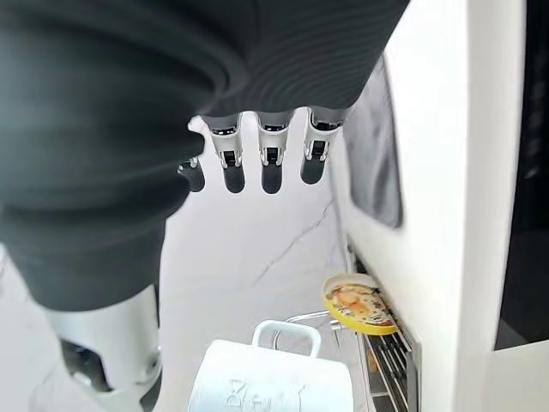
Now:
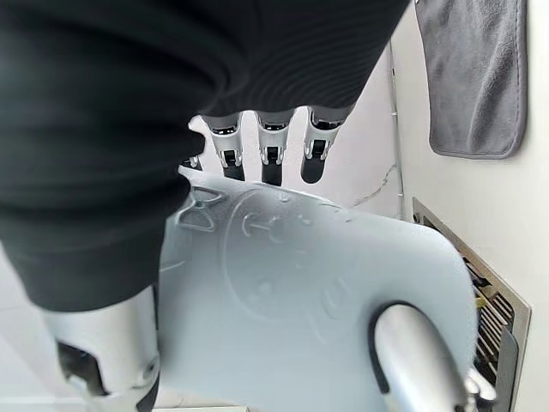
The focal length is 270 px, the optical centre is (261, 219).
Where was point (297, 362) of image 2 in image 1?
out of view
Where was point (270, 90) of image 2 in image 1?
on the gripper
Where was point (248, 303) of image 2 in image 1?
out of view
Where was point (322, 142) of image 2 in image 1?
on the gripper
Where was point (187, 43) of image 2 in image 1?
on the gripper
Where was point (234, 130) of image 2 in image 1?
on the gripper
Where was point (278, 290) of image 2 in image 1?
out of view
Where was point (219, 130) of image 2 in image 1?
on the gripper
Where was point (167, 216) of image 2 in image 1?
on the gripper
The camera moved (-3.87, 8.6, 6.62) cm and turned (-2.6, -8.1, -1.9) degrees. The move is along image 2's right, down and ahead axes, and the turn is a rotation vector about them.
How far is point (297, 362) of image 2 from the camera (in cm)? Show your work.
Same point in image 1: out of view, so can't triangulate
Estimated depth ≈ 8.3 cm
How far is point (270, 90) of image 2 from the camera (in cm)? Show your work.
Same point in image 1: it moves with the camera, so can't triangulate
Estimated depth ≈ 7.5 cm
